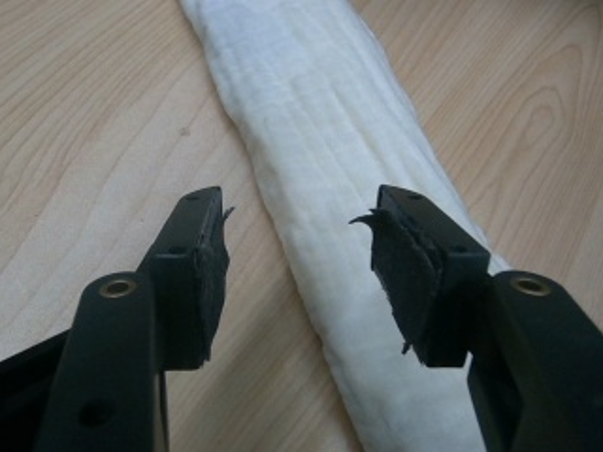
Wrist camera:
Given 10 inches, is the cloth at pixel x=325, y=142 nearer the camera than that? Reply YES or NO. YES
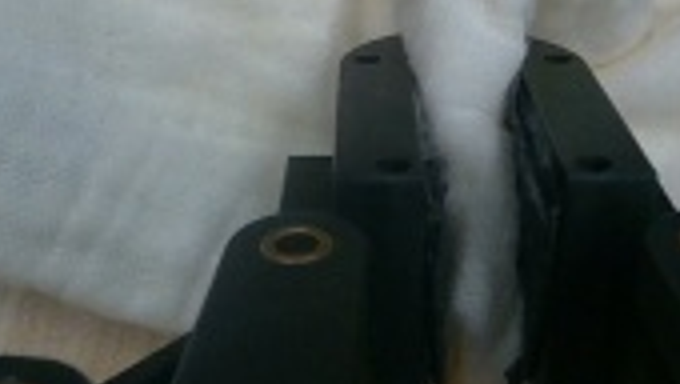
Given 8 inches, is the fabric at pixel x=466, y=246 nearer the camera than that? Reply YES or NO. YES
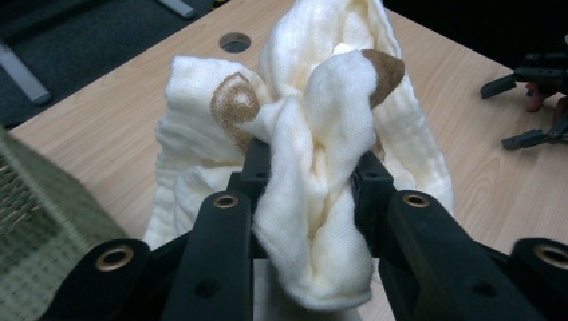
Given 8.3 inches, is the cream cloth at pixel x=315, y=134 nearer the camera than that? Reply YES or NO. YES
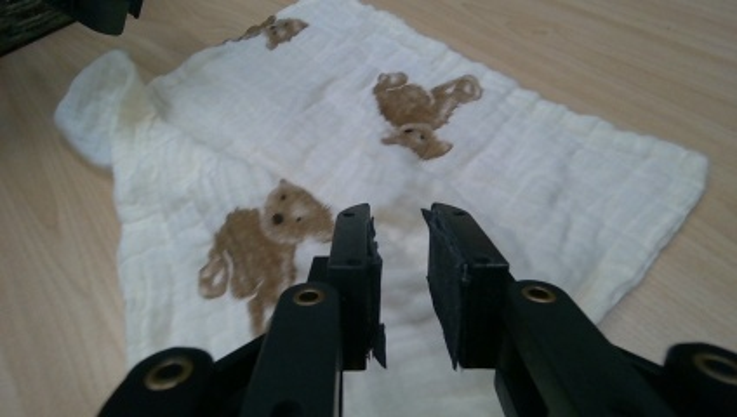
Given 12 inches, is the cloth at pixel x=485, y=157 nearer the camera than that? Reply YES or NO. YES
